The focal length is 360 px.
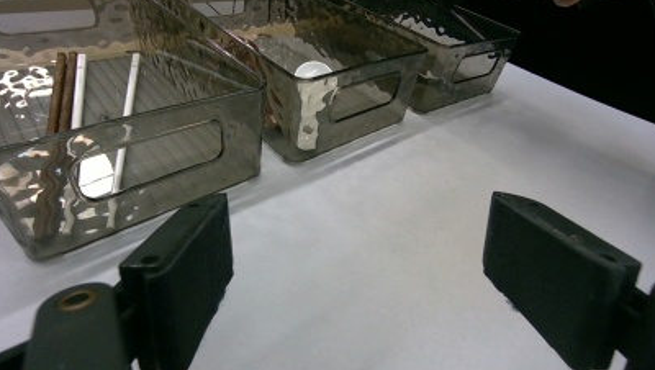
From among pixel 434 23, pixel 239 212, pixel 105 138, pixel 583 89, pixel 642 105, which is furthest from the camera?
pixel 583 89

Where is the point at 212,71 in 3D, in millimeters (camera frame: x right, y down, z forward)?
(-92, -91, 285)

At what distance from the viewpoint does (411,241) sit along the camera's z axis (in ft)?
0.82

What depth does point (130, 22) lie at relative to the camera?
0.38 metres

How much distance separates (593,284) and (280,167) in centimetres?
24.3

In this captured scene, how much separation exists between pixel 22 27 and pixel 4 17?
1.3cm

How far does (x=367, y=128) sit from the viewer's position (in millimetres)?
330

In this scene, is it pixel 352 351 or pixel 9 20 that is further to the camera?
pixel 9 20

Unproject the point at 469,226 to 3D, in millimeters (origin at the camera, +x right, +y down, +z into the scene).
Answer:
(109, 32, 271)

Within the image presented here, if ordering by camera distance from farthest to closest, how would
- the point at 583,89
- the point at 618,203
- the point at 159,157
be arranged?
the point at 583,89 → the point at 618,203 → the point at 159,157

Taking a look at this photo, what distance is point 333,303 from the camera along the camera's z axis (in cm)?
20.6

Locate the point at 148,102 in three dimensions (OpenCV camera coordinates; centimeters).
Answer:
(-16.5, -7.6, 32.9)

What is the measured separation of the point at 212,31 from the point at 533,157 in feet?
1.08

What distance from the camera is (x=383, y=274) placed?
0.23 meters

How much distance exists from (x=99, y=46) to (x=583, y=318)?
0.46 metres

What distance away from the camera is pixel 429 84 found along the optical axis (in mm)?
368

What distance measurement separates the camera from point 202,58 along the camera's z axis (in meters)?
0.29

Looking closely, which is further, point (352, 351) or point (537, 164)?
point (537, 164)

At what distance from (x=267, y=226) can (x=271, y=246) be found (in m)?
0.02

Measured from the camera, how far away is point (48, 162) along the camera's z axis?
167 millimetres

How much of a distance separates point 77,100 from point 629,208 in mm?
502

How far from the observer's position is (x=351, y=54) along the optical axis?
0.43 m
